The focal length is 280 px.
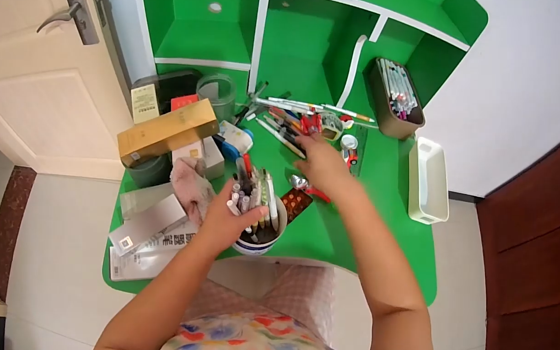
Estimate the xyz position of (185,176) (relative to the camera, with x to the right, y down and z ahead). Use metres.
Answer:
(-0.156, 0.002, 0.446)

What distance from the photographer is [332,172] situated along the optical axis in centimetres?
42.9

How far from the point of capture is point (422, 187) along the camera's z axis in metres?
0.646

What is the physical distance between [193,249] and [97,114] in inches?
28.42

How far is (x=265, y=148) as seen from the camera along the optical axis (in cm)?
61.4

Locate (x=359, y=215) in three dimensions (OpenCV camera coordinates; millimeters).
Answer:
(115, 57, 390)

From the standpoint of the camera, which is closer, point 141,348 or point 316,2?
point 141,348

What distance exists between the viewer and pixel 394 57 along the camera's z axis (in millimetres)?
742

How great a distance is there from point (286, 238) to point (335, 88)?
409 millimetres

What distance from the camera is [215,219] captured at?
405 mm

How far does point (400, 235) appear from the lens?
561mm

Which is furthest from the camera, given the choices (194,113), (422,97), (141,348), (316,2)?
(316,2)

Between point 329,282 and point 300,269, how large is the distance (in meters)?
0.081

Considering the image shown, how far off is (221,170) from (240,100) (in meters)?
0.222

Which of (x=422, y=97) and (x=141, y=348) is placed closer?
(x=141, y=348)

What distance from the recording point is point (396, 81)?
2.287 feet

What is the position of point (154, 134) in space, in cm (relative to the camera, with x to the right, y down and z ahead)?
(-20.6, -7.0, 43.0)

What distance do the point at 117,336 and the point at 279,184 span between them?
1.372 ft

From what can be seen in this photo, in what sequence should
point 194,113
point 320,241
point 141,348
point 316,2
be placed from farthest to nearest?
point 316,2, point 320,241, point 194,113, point 141,348

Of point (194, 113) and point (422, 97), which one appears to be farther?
point (422, 97)

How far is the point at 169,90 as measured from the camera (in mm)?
866

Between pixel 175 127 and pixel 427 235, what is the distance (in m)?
0.576

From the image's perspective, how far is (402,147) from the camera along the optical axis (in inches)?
27.09
